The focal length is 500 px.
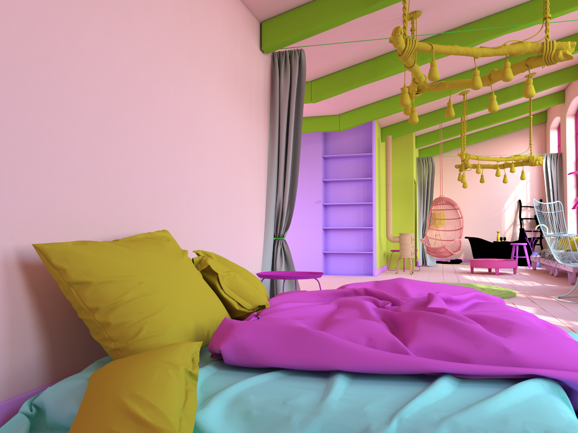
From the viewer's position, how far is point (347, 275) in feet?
31.5

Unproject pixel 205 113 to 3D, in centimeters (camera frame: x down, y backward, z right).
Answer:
(-84, -385, -64)

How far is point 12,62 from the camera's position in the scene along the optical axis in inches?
83.3

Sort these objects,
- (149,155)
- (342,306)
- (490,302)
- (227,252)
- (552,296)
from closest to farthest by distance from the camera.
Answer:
(342,306), (490,302), (149,155), (227,252), (552,296)

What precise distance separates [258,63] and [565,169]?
9342mm

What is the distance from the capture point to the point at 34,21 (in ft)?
7.32

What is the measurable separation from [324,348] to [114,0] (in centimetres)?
222

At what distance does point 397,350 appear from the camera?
199cm

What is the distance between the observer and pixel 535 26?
7.09m

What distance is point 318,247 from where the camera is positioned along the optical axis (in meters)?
9.76

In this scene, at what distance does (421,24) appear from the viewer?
6062 mm

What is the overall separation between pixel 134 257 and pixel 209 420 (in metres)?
0.85

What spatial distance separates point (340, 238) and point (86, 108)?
25.2 feet

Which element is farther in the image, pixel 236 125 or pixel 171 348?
pixel 236 125

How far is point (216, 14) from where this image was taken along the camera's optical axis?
4.06 meters

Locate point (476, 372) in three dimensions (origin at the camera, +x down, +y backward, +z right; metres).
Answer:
(0.56, -1.86, 0.70)

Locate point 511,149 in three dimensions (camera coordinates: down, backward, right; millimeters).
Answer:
(-2026, -13846, 6159)

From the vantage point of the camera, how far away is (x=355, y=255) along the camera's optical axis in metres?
9.80

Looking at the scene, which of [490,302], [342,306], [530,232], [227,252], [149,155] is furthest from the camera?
[530,232]

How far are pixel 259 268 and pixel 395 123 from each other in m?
6.68

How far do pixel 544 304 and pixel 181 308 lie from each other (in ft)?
15.8

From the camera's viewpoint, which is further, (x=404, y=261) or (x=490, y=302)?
(x=404, y=261)

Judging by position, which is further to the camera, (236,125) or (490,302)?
(236,125)
